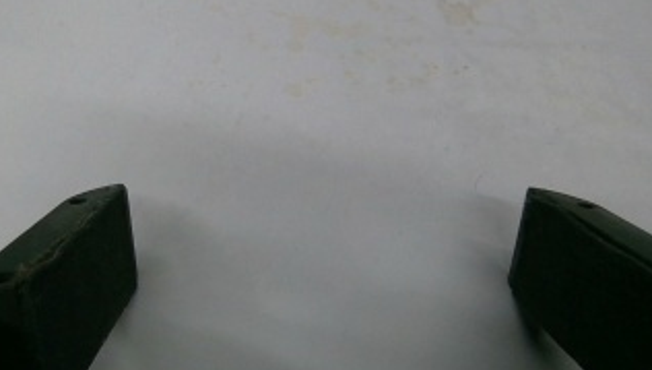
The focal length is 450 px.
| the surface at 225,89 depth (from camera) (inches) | 4.8 |
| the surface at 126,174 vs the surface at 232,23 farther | surface at 232,23 |
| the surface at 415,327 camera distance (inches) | 3.9 |
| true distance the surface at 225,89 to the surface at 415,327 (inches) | 3.1 |
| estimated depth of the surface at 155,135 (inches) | 4.5 |
